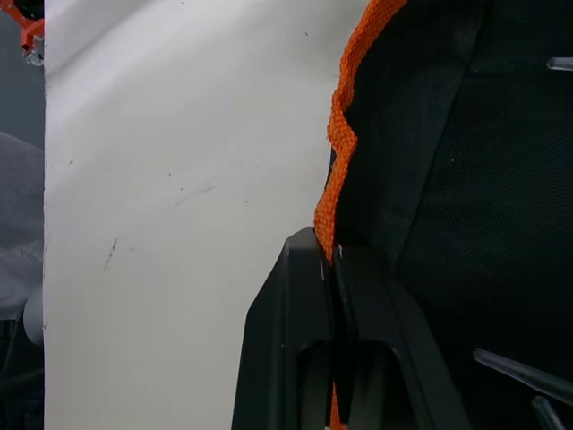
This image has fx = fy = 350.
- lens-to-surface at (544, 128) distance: 9.6 cm
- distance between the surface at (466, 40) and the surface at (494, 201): 5.7 cm
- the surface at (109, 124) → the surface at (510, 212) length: 20.4 cm
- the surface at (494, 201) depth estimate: 9.3 cm
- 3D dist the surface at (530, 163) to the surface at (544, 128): 1.1 cm
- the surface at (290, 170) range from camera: 13.9 cm
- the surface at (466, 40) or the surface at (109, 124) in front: The surface at (466, 40)
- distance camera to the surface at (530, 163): 9.4 cm
